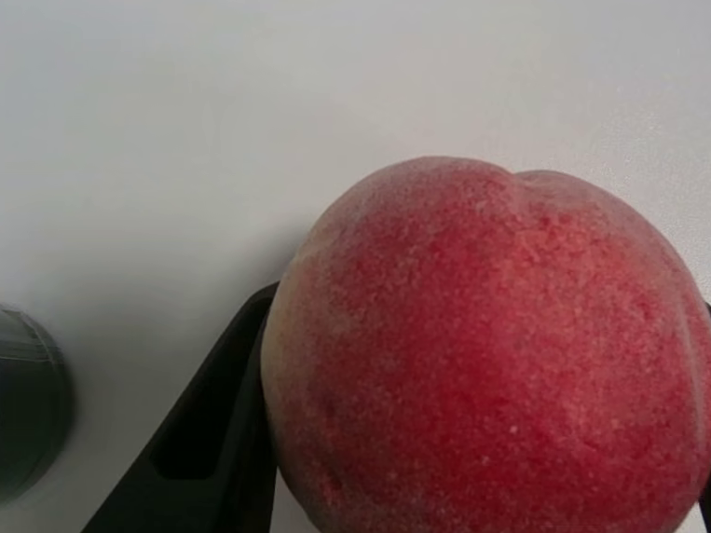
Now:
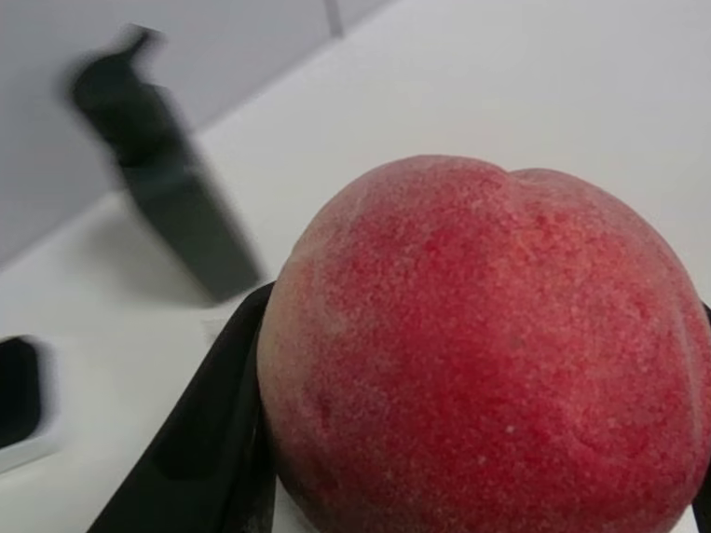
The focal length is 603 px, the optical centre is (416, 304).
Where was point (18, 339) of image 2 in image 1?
out of view
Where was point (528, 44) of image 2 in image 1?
out of view
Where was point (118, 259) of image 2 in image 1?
out of view
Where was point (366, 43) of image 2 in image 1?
out of view
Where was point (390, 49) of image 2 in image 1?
out of view
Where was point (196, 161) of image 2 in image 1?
out of view
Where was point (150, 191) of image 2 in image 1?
out of view
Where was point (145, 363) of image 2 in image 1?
out of view
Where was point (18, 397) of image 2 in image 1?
out of view
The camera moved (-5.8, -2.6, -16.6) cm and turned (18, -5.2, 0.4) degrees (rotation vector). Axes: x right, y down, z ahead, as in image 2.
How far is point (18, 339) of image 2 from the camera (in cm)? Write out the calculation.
Match in image 1: out of view, so can't triangulate
Depth ~ 32.6 cm
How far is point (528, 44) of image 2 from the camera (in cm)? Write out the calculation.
Match in image 1: out of view, so can't triangulate
Depth ~ 43.3 cm
